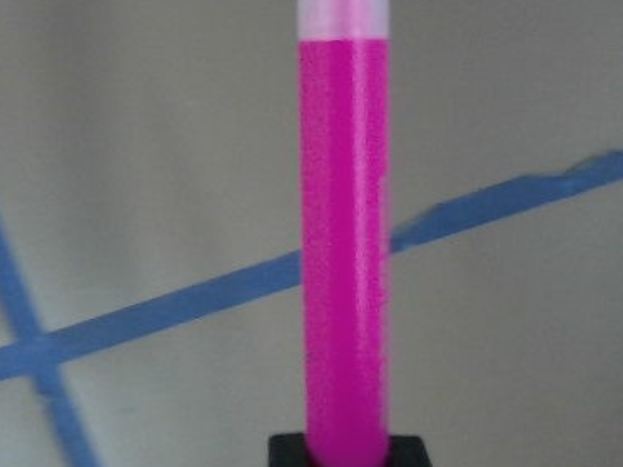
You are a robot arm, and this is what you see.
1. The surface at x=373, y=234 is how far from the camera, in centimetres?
About 13.3 centimetres
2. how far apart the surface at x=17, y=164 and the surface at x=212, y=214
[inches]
About 2.3 inches
